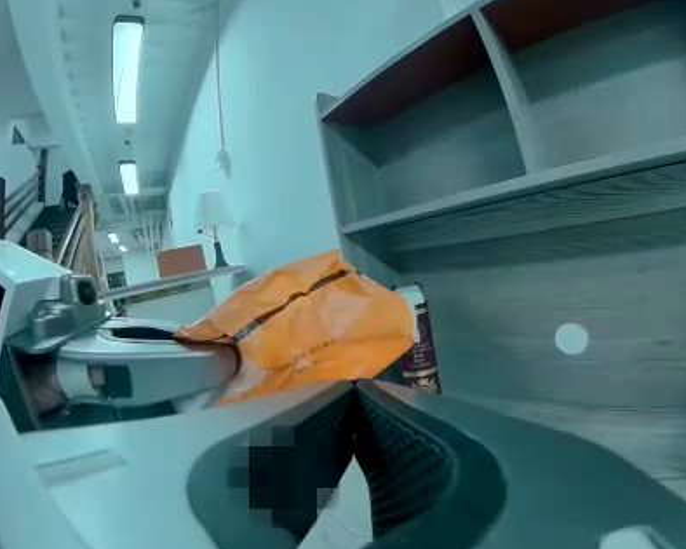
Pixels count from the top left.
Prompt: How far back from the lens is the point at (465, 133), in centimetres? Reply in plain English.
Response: The depth of the point at (465, 133) is 36.2 cm.

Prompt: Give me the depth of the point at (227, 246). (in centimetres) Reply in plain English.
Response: The image puts the point at (227, 246) at a depth of 143.6 cm.

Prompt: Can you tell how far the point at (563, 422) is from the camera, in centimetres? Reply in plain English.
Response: The point at (563, 422) sits 28.5 cm from the camera.

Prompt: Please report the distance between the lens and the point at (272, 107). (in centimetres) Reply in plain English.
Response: Relative to the camera, the point at (272, 107) sits at a depth of 82.3 cm.

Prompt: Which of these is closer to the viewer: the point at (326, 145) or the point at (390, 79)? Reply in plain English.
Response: Between the point at (326, 145) and the point at (390, 79), the one more in the foreground is the point at (390, 79).

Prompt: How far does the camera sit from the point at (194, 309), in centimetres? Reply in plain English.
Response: Along the camera's viewing axis, the point at (194, 309) is 76.5 cm out.

